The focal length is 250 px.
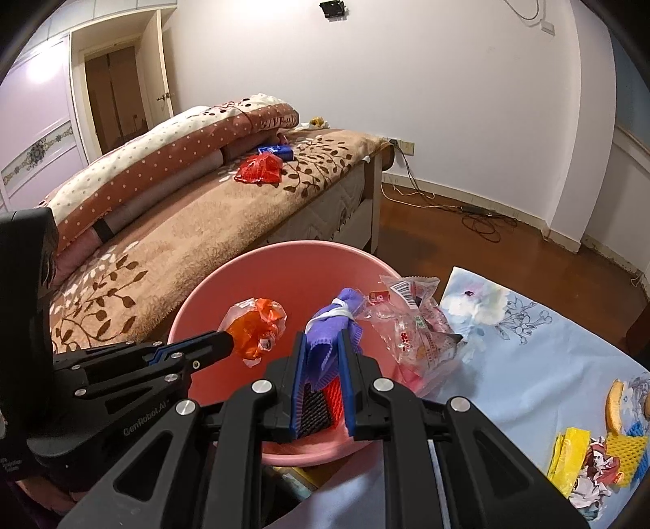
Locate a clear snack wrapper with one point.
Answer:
(413,322)

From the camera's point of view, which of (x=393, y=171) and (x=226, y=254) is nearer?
(x=226, y=254)

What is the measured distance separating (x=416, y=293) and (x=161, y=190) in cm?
52.8

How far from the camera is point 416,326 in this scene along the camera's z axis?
0.158 metres

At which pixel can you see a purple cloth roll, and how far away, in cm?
(331,325), 13.6 cm

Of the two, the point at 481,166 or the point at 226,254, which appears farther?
the point at 481,166

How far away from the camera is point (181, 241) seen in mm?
342

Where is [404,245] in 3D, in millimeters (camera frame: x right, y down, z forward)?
(383, -143, 1140)

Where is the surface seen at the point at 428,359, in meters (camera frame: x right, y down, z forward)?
(0.071, 0.057, 0.153)

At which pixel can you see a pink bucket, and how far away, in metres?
(283,261), 0.288 metres

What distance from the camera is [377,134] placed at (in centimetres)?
144.4

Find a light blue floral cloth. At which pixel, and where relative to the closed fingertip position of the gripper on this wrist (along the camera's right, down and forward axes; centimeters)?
(529,346), offset (21.5, 3.8, 5.9)

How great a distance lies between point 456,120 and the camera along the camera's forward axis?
43.90 inches

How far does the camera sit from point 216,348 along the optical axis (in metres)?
0.152

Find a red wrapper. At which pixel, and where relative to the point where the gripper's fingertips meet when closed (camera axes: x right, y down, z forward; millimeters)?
(261, 168), offset (-127, -253, 333)

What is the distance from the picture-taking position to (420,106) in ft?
3.852

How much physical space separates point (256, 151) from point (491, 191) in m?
1.425

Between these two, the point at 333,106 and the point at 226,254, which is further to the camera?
the point at 333,106

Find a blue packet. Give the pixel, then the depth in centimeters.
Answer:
[278, 151], 52.5 centimeters

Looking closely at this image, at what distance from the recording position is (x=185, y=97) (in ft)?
6.256

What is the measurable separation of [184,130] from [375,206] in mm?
716

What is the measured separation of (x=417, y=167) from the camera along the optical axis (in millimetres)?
1453

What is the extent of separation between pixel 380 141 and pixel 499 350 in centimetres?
75.5
